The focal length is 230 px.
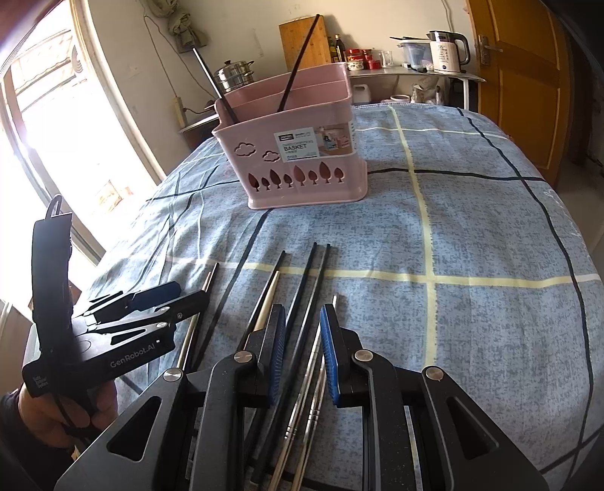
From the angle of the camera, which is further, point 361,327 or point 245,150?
point 245,150

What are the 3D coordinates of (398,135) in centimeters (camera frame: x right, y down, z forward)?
(16.0, -19.4, 31.9)

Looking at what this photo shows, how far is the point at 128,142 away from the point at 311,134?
146.7 centimetres

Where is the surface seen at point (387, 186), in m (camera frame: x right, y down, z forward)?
(0.096, -0.074, 0.237)

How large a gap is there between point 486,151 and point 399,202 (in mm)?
208

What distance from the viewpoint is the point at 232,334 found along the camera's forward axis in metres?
0.172

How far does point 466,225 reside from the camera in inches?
6.74

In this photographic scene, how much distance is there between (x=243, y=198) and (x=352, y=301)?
0.705 ft

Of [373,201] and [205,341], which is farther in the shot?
[373,201]

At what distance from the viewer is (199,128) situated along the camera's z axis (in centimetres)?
137.7

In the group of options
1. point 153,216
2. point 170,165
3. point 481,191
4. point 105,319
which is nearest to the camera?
point 105,319

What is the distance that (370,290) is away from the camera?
0.164 metres

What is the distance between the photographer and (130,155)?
1.115 meters

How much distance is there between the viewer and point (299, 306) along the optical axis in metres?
0.173

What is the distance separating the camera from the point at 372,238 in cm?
19.6

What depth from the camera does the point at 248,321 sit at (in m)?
0.176

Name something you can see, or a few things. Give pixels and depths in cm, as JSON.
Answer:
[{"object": "pink basket", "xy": [302, 151], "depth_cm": 21.1}, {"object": "chopsticks", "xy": [306, 378], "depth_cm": 13.5}]

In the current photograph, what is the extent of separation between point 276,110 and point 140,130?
1.362 m
